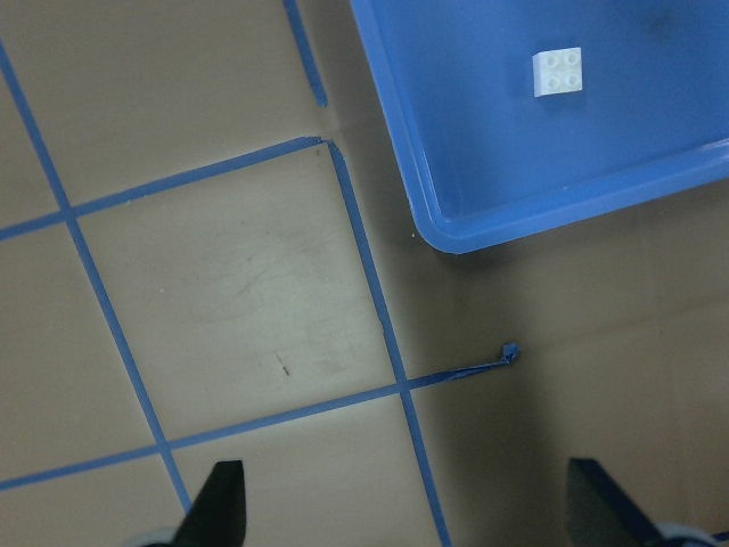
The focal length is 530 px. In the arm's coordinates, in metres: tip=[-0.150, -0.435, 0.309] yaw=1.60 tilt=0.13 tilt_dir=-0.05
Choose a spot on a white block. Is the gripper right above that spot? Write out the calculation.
White block: pixel (558, 67)
Where the gripper would land: (384, 255)
Offset right in the image ~ 0.136 m
Offset up in the image ~ 0.152 m
Image right, in the arm's axes = (cos(yaw), sin(yaw)) = (cos(1.60), sin(1.60)) = (-0.029, 1.000)
Image up, in the arm's axes = (-sin(yaw), cos(yaw)) = (-1.000, -0.029)
Move = offset right * image right + offset up * image up = 0.136 * (-0.029, 1.000) + 0.152 * (-1.000, -0.029) = (-0.156, 0.132) m
New position = tip + move = (-0.150, -0.435) + (-0.156, 0.132) = (-0.306, -0.303) m
Distance to move = sqrt((-0.156)**2 + 0.132**2) = 0.204 m
Lined up (within 0.02 m)? 0.204 >= 0.02, so no
